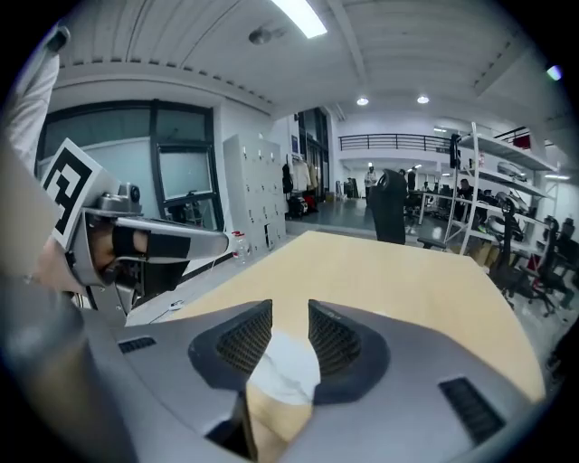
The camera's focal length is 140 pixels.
**Does the surface at (163, 209) fall at a range of less than 9 feet from the camera?**
yes

**From this vantage point, how far off is the surface at (255, 164)? Spell it out.**
six feet

**Can you tell how far the surface at (256, 196) is from the camera? Spell it out.**
six feet

